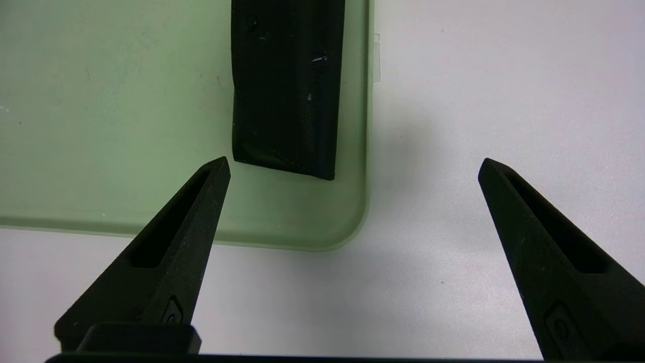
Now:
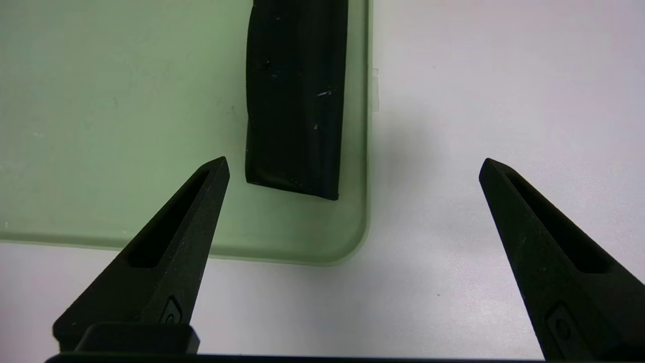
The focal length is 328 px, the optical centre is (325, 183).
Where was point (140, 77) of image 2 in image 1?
[115, 43]
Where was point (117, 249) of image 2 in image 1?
[95, 233]
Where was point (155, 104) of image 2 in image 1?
[133, 74]
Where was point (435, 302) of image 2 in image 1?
[438, 290]
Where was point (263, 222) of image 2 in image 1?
[253, 204]
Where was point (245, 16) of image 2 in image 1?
out of view
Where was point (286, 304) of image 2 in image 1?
[278, 291]
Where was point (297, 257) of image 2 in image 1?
[289, 242]
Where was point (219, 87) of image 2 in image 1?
[203, 55]
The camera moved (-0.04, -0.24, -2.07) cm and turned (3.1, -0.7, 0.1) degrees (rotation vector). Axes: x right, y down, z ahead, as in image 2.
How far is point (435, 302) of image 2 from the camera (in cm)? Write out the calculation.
In image 1: (438, 290)
Lens distortion: small
With the camera's turn undone = (438, 290) rotated by (-3.1, 0.7, -0.1) degrees = (445, 310)
Parallax in x = 445 - 435 = 10 px
Pixels from centre = 445 - 325 = 120 px
Depth = (focal length · move right - pixels from centre · move ahead) / parallax = (328 · (-0.04) - 120 · (-2.07)) / 10 = (-13.12 - (-248.4)) / 10 = 235.28 / 10 = 23.5 cm
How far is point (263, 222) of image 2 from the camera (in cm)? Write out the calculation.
In image 1: (253, 204)
Lens distortion: small
With the camera's turn undone = (253, 204) rotated by (-3.1, 0.7, -0.1) degrees = (257, 222)
Parallax in x = 257 - 263 = -6 px, too small to triangulate
Depth ≈ 25.2 cm
